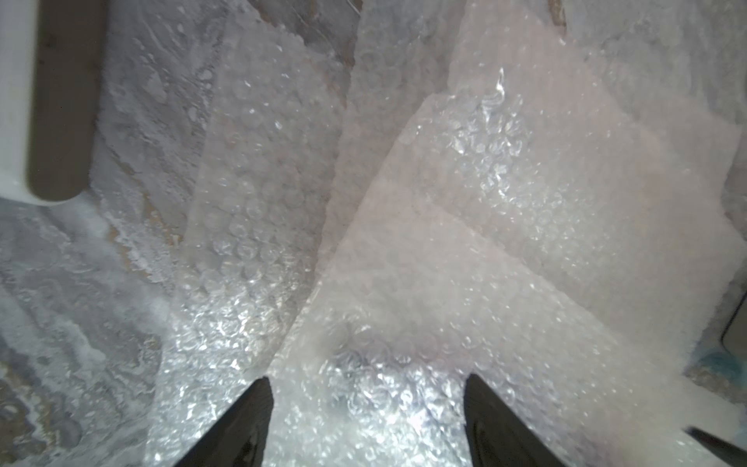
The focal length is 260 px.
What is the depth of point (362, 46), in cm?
12.9
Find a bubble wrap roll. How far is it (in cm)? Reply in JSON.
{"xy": [592, 203], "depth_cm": 18.2}
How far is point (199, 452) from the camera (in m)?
0.06
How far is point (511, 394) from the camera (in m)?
0.19
